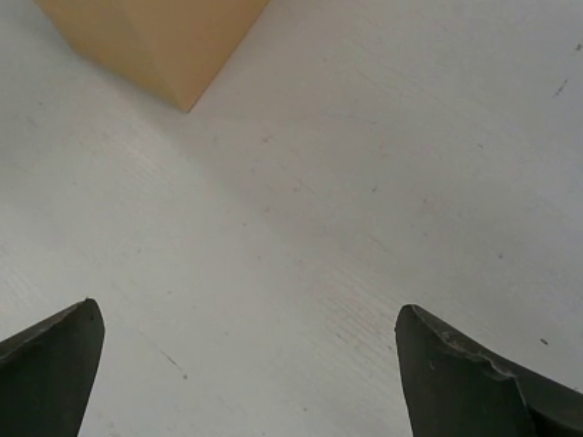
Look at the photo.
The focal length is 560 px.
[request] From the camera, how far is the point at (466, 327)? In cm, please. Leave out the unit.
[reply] 30.9
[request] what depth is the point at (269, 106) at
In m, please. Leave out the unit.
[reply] 0.371
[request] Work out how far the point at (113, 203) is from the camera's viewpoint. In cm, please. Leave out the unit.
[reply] 36.3
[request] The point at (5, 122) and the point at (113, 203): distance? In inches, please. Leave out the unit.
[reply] 4.4
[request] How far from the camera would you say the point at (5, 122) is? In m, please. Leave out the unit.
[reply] 0.397
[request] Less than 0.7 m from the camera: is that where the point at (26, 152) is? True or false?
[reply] true
